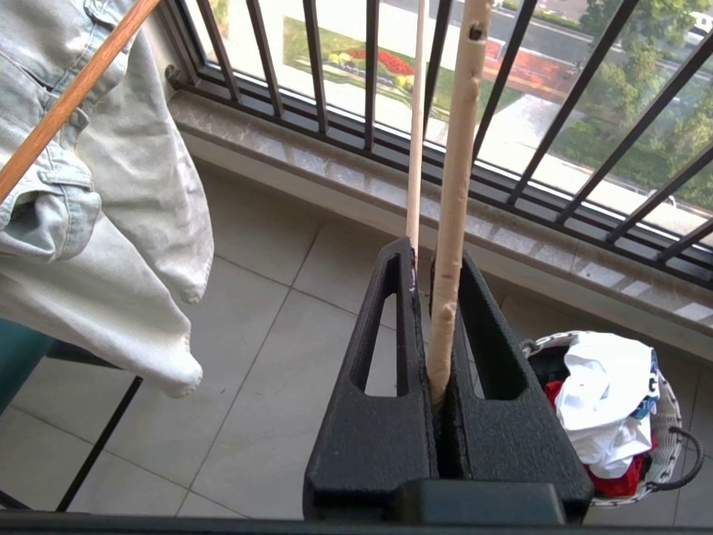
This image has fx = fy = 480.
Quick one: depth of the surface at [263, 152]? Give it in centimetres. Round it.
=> 131
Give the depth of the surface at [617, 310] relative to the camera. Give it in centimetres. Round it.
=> 126
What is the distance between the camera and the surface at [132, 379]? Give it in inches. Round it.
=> 53
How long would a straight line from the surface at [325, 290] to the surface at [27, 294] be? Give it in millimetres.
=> 962
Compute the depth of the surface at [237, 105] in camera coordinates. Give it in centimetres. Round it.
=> 135
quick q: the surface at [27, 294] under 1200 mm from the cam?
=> Yes
